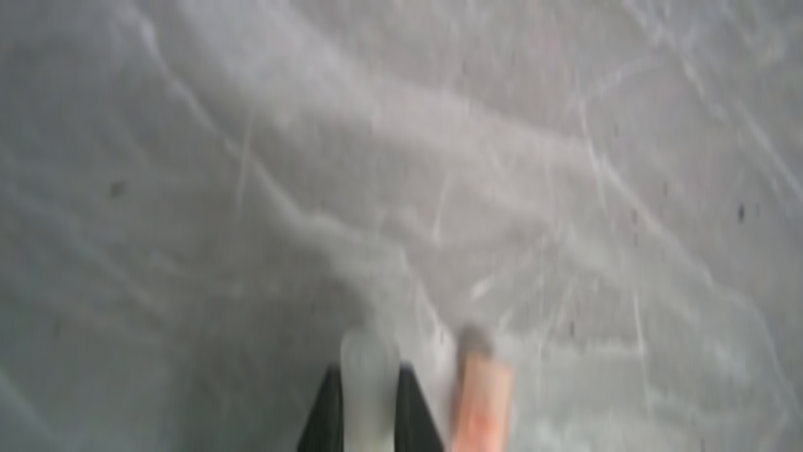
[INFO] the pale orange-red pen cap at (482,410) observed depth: 10.6 cm
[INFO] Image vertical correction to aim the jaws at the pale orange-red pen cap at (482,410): down
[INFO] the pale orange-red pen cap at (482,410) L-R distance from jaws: right: 3.6 cm
